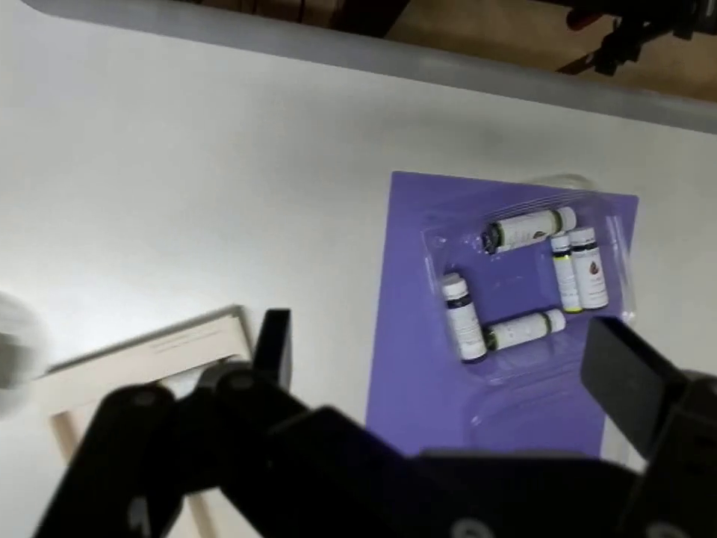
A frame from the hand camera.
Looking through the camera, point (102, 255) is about 49 cm away.
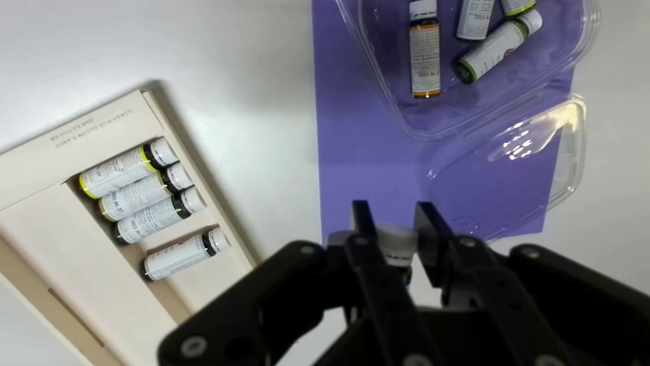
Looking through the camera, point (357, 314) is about 10 cm away.
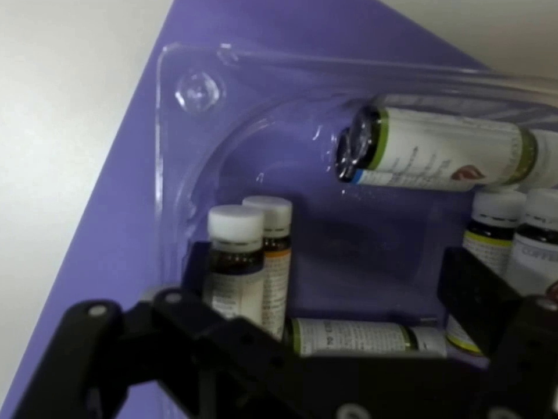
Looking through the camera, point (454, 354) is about 22 cm away.
